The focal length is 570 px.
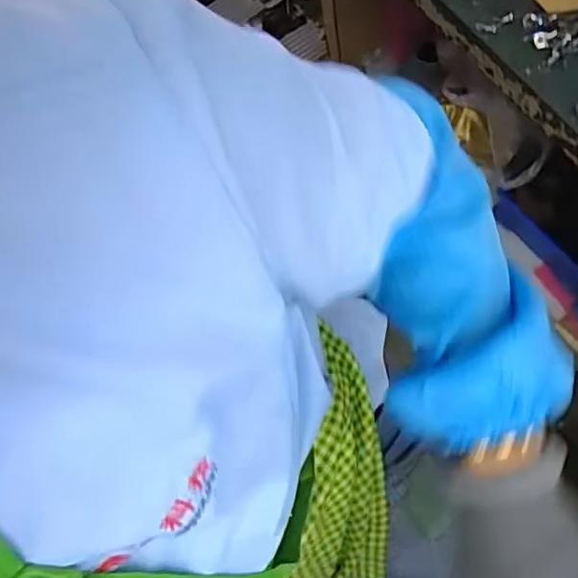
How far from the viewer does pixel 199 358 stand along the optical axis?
7.66 inches

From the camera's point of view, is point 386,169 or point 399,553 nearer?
point 386,169

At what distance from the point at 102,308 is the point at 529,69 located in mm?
511

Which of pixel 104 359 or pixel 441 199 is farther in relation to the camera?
pixel 441 199

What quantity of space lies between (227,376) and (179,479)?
0.130 feet

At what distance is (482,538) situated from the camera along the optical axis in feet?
0.994

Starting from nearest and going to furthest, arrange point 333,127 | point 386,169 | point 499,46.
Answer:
point 333,127, point 386,169, point 499,46

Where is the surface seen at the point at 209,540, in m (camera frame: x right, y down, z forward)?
(-0.030, 0.100, 0.242)

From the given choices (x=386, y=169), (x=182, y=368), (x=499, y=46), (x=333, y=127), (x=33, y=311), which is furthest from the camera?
(x=499, y=46)

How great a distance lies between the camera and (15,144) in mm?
144

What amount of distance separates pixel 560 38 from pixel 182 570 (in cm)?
55.3

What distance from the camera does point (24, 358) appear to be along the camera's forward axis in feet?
0.533

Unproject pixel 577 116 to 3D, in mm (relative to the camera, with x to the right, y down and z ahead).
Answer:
(281, -168, 518)

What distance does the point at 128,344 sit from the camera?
17.7 cm

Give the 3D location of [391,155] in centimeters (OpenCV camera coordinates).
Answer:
(5.6, -7.2, 29.8)

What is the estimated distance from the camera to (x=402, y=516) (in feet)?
1.891

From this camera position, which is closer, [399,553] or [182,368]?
[182,368]

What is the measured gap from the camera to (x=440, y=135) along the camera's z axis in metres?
0.325

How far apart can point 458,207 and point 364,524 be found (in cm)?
36.1

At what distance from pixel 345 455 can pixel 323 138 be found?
324mm

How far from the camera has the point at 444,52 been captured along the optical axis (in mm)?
911

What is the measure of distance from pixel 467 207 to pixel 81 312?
240mm

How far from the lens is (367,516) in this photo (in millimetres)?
563
